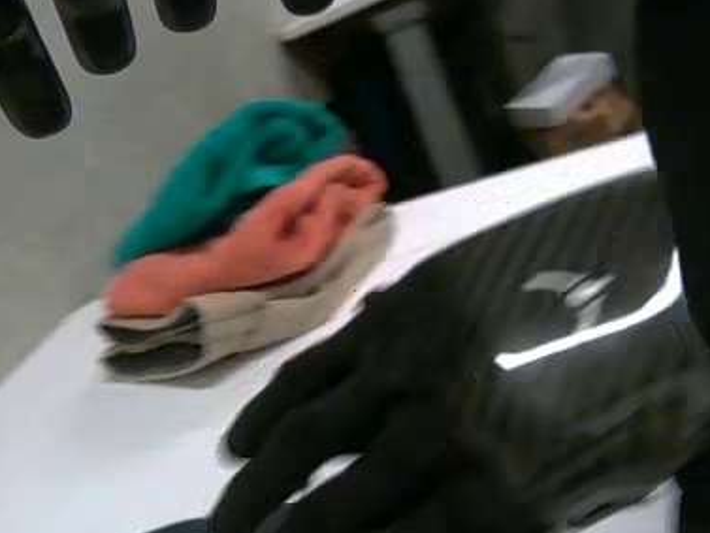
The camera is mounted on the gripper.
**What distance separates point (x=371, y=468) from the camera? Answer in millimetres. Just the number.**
180

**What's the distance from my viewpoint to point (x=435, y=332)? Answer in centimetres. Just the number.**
18.7

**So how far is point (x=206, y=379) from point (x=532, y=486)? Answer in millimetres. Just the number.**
470

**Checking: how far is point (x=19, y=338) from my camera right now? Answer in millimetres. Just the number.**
877

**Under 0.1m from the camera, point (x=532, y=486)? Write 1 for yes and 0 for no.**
0

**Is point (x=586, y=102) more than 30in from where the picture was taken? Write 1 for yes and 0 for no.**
1

